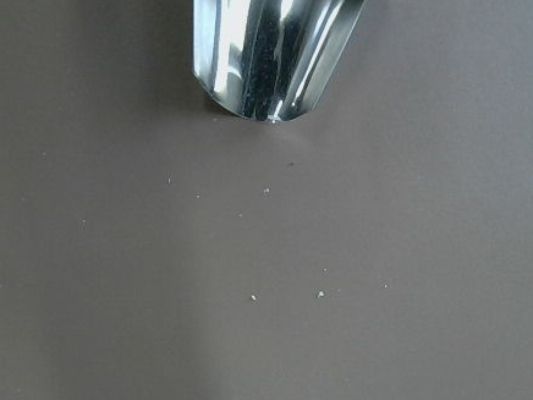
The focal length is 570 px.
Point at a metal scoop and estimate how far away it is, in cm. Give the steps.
Location: (279, 0)
Opposite edges: (194, 29), (351, 29)
Apparent span = 351 - 194 = 157 px
True span ≈ 8.2 cm
Distance = focal length * true span / apparent span = 570 * 8.2 / 157 = 29.8 cm
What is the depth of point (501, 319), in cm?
33.6
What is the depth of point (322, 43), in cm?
29.9
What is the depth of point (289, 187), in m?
0.327
